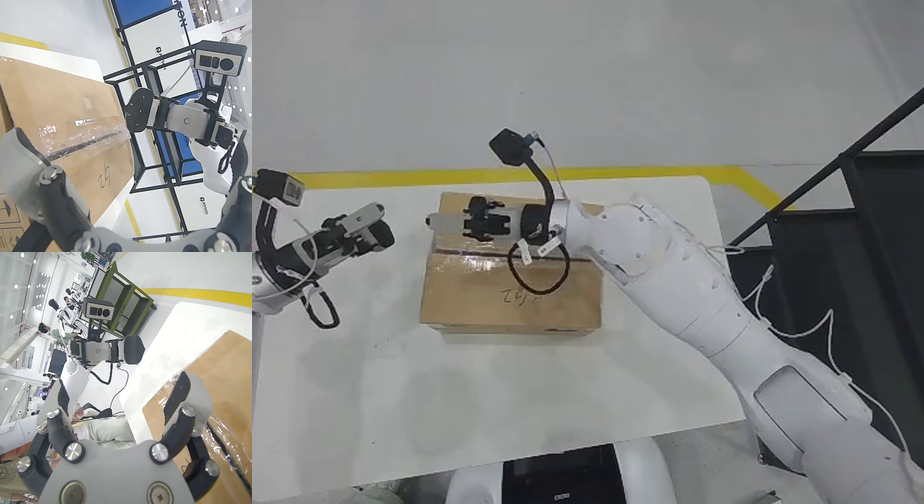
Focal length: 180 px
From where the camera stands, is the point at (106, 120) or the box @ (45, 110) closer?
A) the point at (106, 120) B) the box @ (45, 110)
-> B)
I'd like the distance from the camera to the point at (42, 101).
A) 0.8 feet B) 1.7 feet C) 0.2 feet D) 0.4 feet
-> A)
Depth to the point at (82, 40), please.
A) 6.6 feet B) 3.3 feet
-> A)
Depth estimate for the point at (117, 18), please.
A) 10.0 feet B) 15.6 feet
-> A)
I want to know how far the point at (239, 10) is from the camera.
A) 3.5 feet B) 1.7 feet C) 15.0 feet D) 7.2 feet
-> C)
